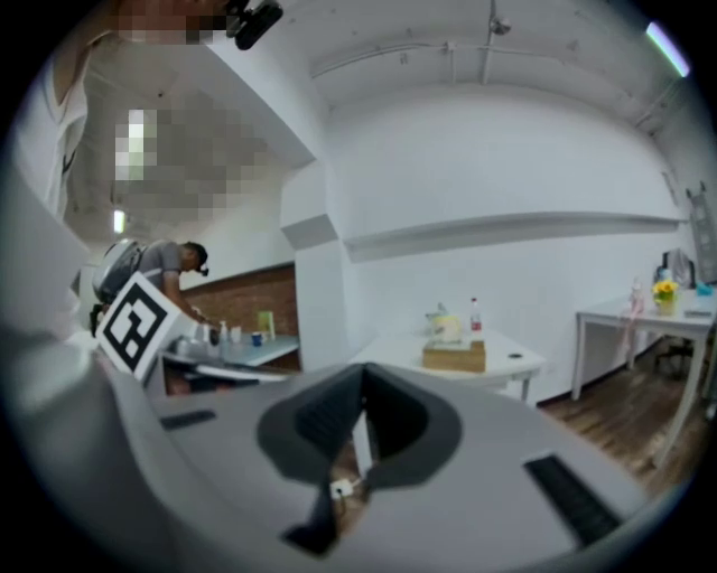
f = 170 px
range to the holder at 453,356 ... 520 millimeters
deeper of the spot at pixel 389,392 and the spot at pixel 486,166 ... the spot at pixel 486,166
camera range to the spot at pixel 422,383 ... 72 millimeters
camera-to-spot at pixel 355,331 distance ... 1170 millimeters
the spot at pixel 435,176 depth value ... 972 millimeters
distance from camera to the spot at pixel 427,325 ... 1092 millimeters
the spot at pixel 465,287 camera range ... 1024 millimeters
